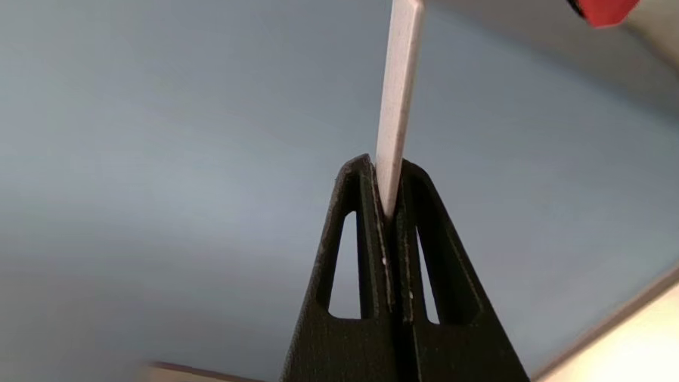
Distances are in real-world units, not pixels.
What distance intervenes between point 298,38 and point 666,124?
0.733 meters

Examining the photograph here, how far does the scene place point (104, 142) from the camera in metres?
0.905

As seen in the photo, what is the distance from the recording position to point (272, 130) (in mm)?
909

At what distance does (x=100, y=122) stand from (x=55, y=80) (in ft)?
0.324

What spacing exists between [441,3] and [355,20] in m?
0.137

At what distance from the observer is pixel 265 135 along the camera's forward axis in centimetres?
91.6

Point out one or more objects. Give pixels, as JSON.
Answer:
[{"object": "thin white toiletry stick", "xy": [403, 58]}]

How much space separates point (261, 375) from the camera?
145.8 centimetres

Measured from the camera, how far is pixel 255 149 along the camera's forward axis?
933mm

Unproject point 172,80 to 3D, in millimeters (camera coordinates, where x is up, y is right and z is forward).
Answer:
(189, -285, 832)

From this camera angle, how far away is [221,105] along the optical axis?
867 millimetres

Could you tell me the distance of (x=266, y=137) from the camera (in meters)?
0.916

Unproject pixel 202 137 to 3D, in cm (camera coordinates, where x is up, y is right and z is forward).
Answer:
(10.0, -25.5, 90.8)

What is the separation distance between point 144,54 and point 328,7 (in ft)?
1.027

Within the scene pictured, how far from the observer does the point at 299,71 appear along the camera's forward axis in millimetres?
834
